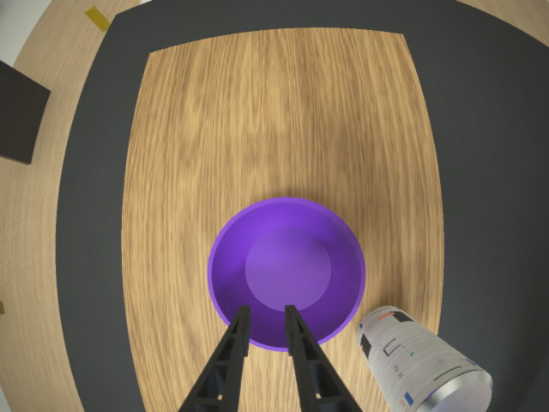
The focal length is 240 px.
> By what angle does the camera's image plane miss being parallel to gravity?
approximately 81 degrees
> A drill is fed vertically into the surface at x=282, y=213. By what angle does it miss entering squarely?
approximately 63 degrees
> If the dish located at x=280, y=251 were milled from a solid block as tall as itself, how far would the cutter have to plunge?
approximately 0.040 m
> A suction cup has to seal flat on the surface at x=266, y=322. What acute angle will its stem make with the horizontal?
approximately 31 degrees
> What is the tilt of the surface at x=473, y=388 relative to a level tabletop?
approximately 0 degrees
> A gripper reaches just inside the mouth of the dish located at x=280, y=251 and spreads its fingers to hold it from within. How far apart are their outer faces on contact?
approximately 0.110 m
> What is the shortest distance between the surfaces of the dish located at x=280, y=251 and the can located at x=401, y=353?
approximately 0.024 m
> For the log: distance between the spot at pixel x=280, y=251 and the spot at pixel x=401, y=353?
approximately 0.128 m
